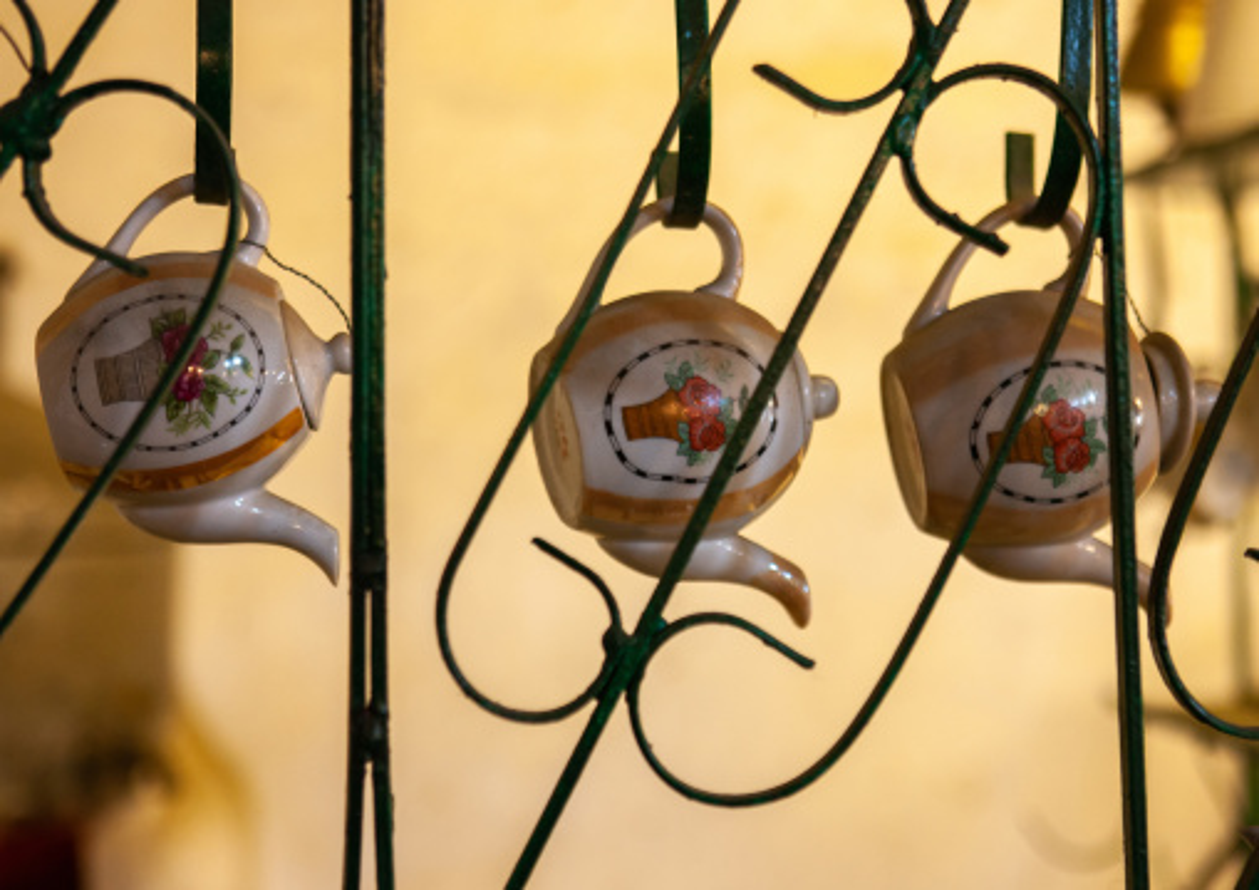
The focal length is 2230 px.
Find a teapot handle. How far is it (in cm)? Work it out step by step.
Pixel: (179, 194)
Edge pixels: (80, 276), (268, 216)
Apparent span = √((268 − 80)² + (276 − 216)²) = 197 px
Actual span ≈ 8.7 cm
Distance = focal length × actual span ÷ apparent span = 2230 × 8.7 ÷ 197 = 98.5 cm
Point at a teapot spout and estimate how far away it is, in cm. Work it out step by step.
Pixel: (241, 524)
Edge pixels: (120, 506), (338, 539)
Apparent span = √((338 − 120)² + (539 − 506)²) = 220 px
Actual span ≈ 9.6 cm
Distance = focal length × actual span ÷ apparent span = 2230 × 9.6 ÷ 220 = 97.3 cm
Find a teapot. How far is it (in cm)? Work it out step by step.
Pixel: (675, 422)
Edge pixels: (640, 214), (705, 576)
Apparent span = √((705 − 640)² + (576 − 214)²) = 368 px
Actual span ≈ 15.9 cm
Distance = focal length × actual span ÷ apparent span = 2230 × 15.9 ÷ 368 = 96.4 cm
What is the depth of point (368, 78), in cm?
77.5
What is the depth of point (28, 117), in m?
0.734
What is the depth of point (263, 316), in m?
0.958
